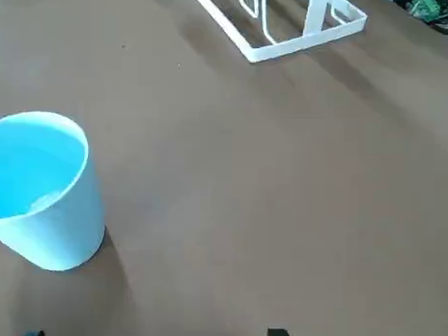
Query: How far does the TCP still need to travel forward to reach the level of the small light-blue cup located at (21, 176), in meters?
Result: 0.097 meters.
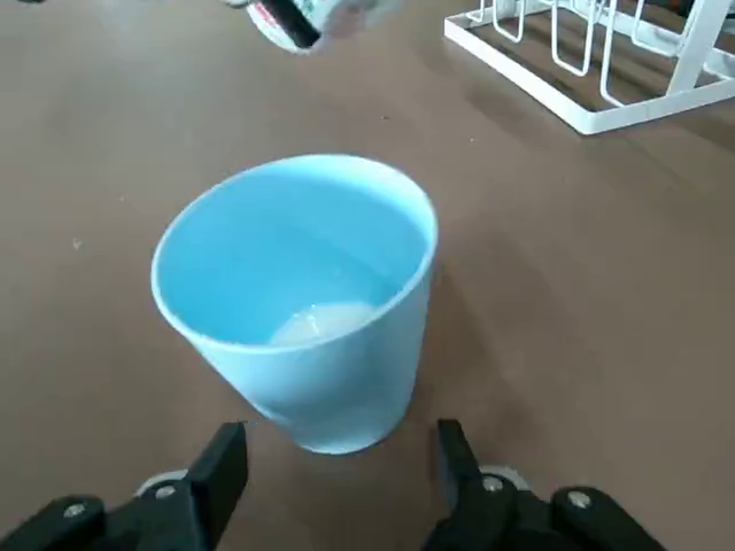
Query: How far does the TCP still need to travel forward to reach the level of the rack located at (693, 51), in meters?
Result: 0.131 meters.
